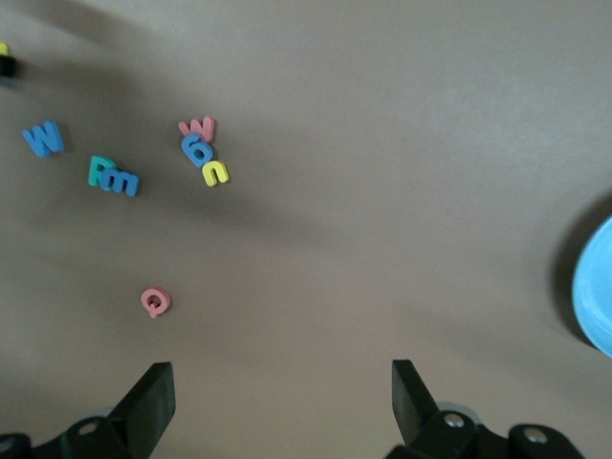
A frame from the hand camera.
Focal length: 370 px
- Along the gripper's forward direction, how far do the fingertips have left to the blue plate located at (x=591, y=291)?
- 0.199 meters
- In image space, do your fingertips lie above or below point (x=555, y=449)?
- above
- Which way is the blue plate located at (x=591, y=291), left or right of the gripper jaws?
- right
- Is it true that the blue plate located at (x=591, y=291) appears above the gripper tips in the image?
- yes
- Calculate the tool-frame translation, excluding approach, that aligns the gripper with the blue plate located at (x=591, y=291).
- 0.296 meters to the right and 0.024 meters down
